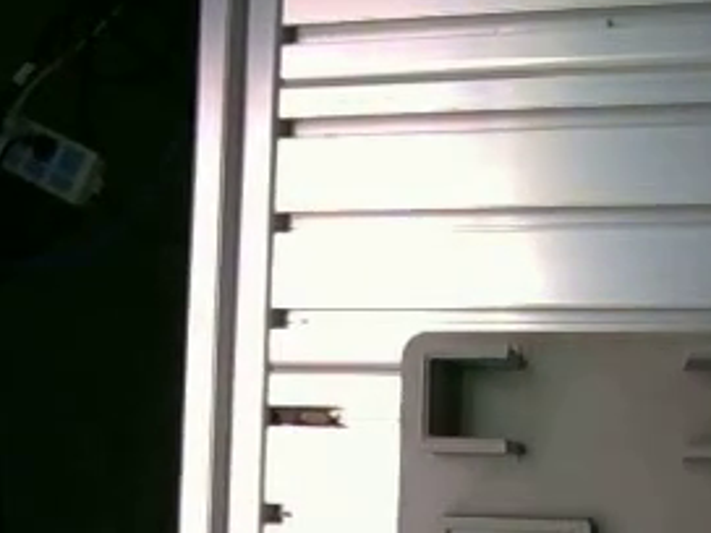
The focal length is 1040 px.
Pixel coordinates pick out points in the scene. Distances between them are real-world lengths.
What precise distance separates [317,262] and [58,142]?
0.954m

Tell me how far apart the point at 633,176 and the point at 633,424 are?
0.096m

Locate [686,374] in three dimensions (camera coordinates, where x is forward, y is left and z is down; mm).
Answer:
(364, -119, 39)

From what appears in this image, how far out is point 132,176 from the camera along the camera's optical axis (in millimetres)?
1274

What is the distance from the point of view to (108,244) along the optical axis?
126.4 centimetres

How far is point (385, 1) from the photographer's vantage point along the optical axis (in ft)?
1.433

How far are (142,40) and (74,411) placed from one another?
44.7 centimetres

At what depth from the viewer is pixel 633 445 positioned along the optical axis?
1.196ft

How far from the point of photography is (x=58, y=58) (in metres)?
1.324

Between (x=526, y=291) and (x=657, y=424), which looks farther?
(x=526, y=291)

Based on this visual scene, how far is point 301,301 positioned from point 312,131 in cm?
7.0

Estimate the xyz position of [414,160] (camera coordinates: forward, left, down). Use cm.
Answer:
(42.1, -2.4, -4.1)

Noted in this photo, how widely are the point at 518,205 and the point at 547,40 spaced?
0.216 ft

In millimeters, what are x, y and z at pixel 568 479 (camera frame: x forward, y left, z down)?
(369, -78, 78)

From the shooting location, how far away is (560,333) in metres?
0.383

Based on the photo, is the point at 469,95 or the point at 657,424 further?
the point at 469,95

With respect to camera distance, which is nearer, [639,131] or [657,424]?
[657,424]

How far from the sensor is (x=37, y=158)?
1307 mm

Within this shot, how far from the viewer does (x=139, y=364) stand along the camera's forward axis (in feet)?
4.016

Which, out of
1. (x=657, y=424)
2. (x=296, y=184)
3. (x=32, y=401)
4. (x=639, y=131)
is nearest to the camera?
(x=657, y=424)

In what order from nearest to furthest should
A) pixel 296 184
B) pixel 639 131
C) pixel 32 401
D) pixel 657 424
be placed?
1. pixel 657 424
2. pixel 639 131
3. pixel 296 184
4. pixel 32 401

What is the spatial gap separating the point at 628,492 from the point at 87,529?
0.959m

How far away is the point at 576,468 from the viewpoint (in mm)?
369
